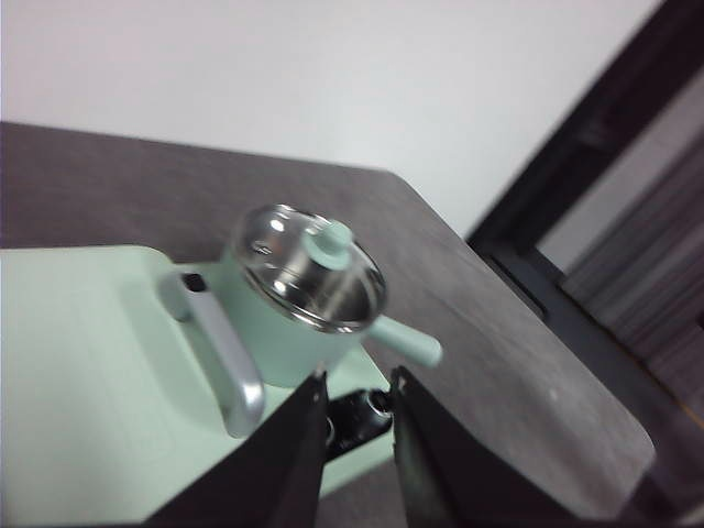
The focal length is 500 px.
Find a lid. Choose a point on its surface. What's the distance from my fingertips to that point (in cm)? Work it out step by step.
Where the fingertips would meet: at (364, 384), depth: about 12.3 cm
Lid: at (301, 257), depth: about 44.4 cm
Forward = object depth - fingertip depth = 44.4 - 12.3 = 32.1 cm
Right of the fingertips: about -5.3 cm
Down from the fingertips: about -3.5 cm
Total distance = sqrt(forward^2 + right^2 + down^2) = sqrt(32.1^2 + (-5.3)^2 + (-3.5)^2) = 32.7 cm
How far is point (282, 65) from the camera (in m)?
0.789
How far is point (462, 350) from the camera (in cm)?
76.6
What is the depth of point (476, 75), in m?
1.107
